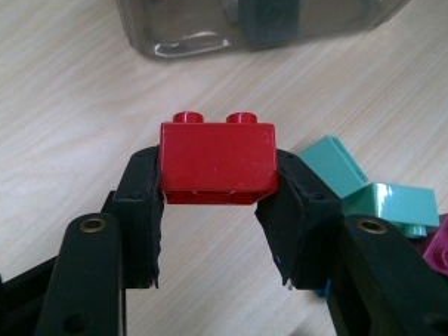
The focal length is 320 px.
<question>How much distance separates the camera from the red two-stud brick, in cm? Answer in JSON.</question>
<answer>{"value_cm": 9.1}</answer>
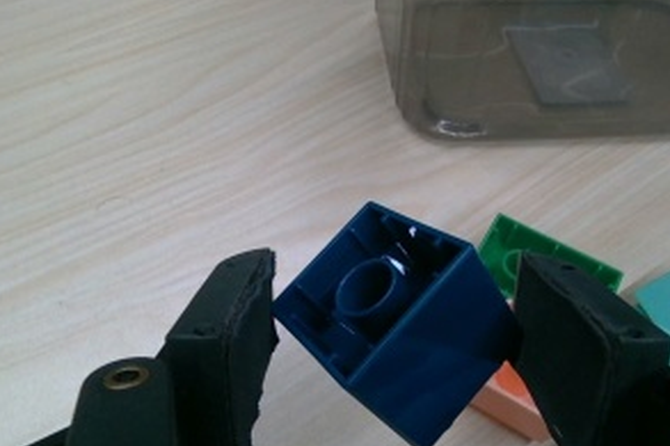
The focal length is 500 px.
<question>How much distance separates the camera from the dark blue brick, in cm? Answer in JSON.</question>
<answer>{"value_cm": 8.5}</answer>
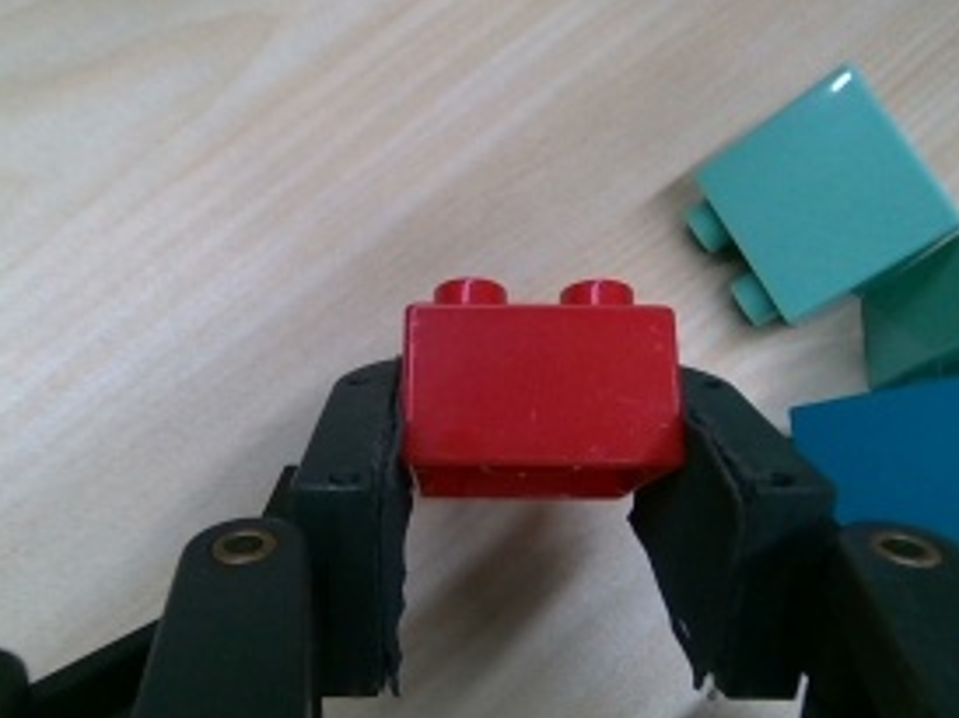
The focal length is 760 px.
<question>How much distance separates the camera from the small red two-stud plastic brick, in cm? Answer in JSON.</question>
<answer>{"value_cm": 8.7}</answer>
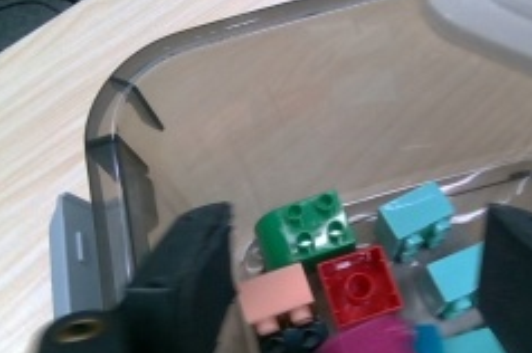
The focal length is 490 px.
<question>How much distance separates the camera from the green brick seen at (x=309, y=222), in cm? Answer in JSON.</question>
<answer>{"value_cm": 24.3}</answer>
